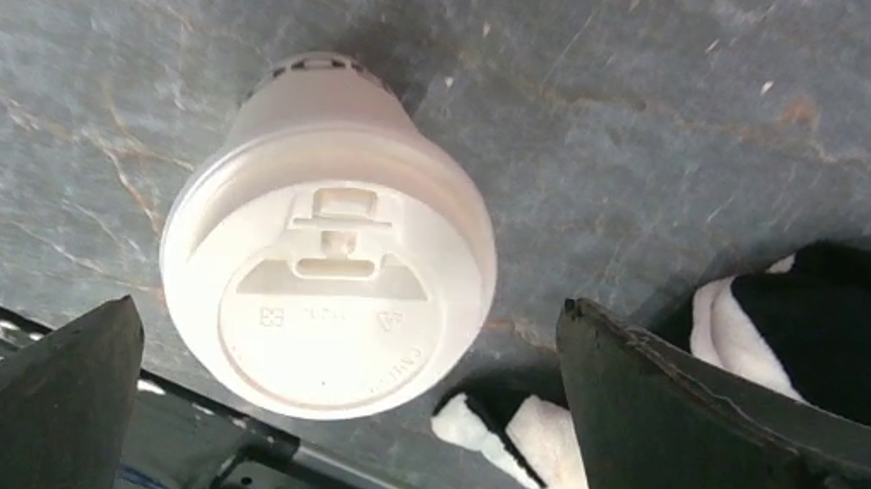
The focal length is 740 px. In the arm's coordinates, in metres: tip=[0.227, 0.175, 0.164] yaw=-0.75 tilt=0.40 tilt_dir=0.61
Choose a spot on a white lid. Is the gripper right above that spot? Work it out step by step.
White lid: at (325, 259)
Where the gripper would land: (337, 234)
Error right in the image ~ -0.002 m
Error up in the image ~ -0.008 m
Image right, in the arm's axes = (cos(yaw), sin(yaw)) = (cos(-0.75), sin(-0.75)) = (0.732, -0.682)
Image up, in the arm's axes = (-sin(yaw), cos(yaw)) = (0.682, 0.732)
Move = error right * image right + error up * image up = -0.002 * (0.732, -0.682) + (-0.008) * (0.682, 0.732) = (-0.007, -0.004) m
Goal = tip + move = (0.227, 0.175) + (-0.007, -0.004) = (0.220, 0.171) m
Length of the move = sqrt((-0.007)**2 + (-0.004)**2) = 0.008 m
Lined up (within 0.02 m)? 0.008 < 0.02, so yes
